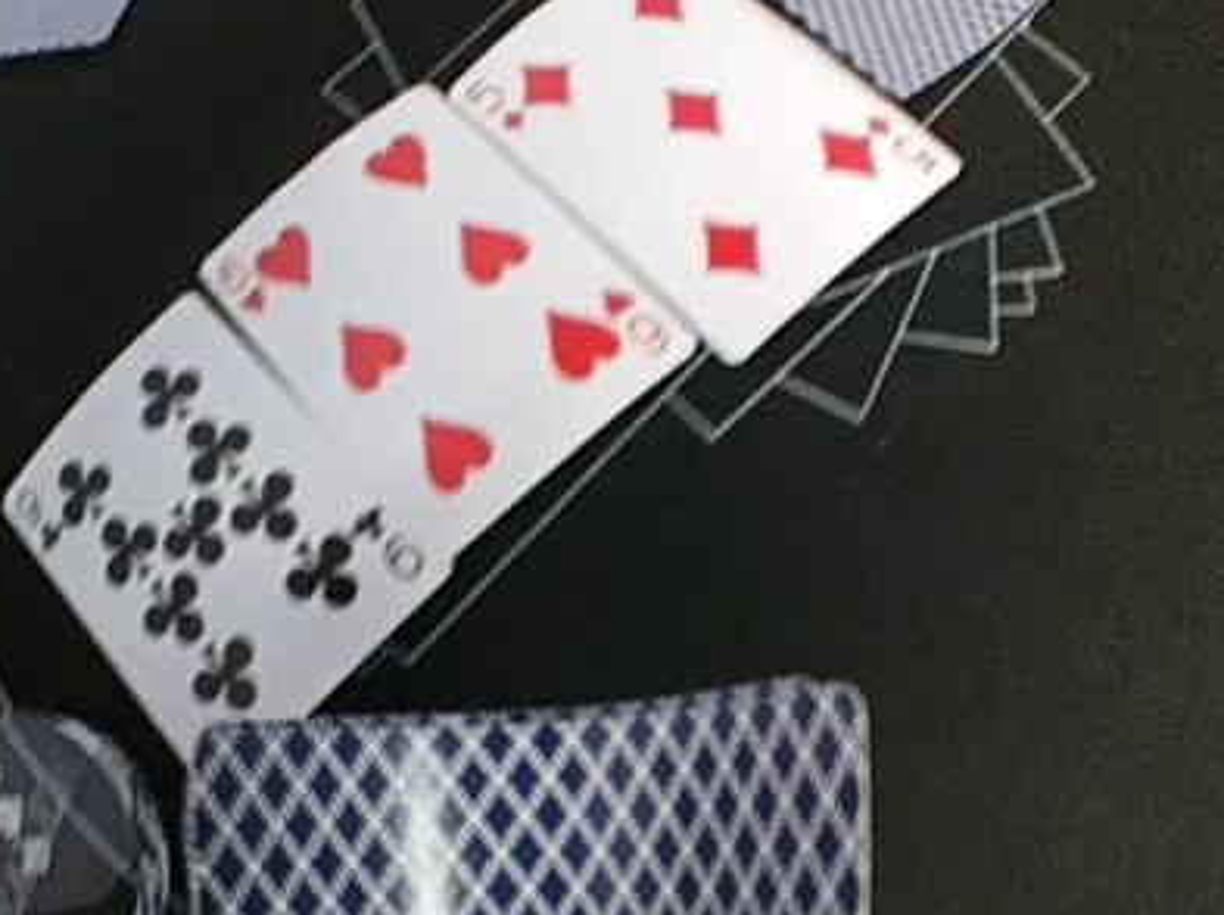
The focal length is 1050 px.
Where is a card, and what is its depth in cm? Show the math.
Pixel: (437, 309)
Edge pixels: (319, 412), (559, 209)
Size in pixels = √((559 - 319)² + (412 - 209)²) = 314 px
Actual size ≈ 5.9 cm
Distance = focal length · actual size / size in pixels = 1050 · 5.9 / 314 = 19.7 cm
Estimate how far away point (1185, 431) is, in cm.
15.6
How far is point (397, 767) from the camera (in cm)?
6.8
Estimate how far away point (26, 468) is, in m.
0.209
